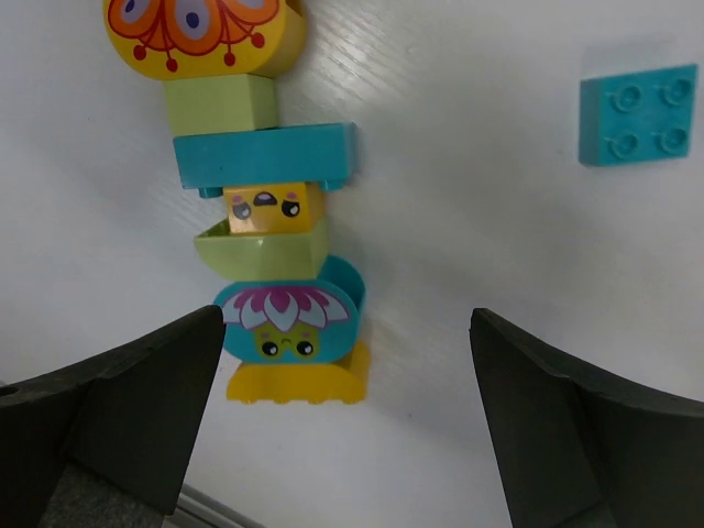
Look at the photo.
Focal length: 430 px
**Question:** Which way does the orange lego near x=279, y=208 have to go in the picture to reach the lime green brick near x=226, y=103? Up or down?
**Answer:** up

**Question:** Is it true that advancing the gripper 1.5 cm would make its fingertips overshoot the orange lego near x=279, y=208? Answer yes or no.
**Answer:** no

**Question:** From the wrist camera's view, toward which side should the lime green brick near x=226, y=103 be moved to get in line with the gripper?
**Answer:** right

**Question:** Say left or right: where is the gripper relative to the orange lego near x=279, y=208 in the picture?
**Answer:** right

